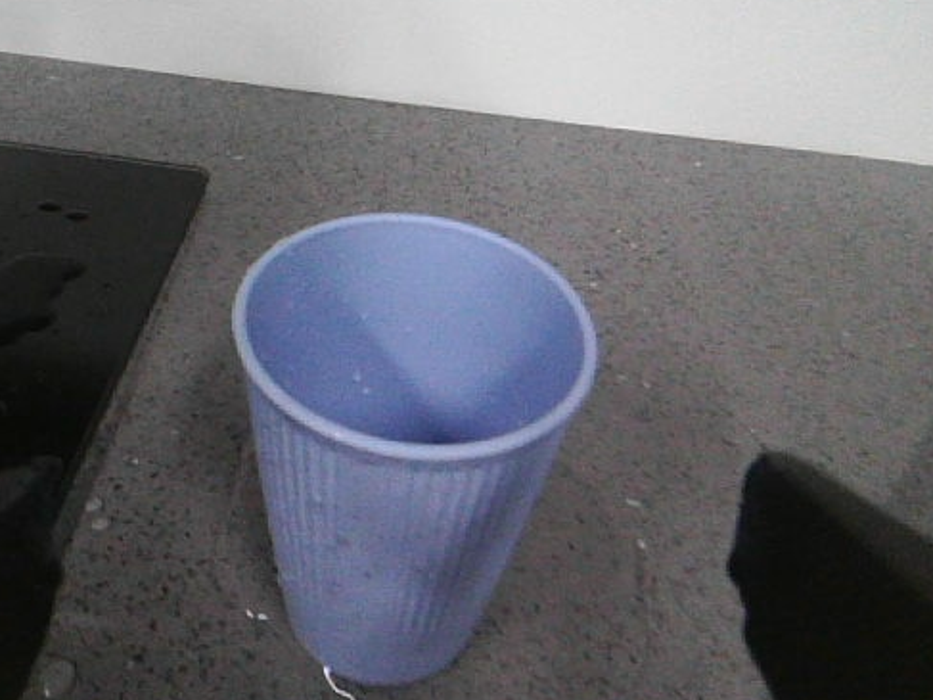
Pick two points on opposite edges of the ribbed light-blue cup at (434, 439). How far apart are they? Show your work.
Real size ≈ 7.1 cm
Opposite edges: (261, 471), (572, 414)
Apparent size = √((572 − 261)² + (471 − 414)²) = 316 px
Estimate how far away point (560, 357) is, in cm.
22.3
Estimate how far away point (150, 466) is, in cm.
30.5
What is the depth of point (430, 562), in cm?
20.3
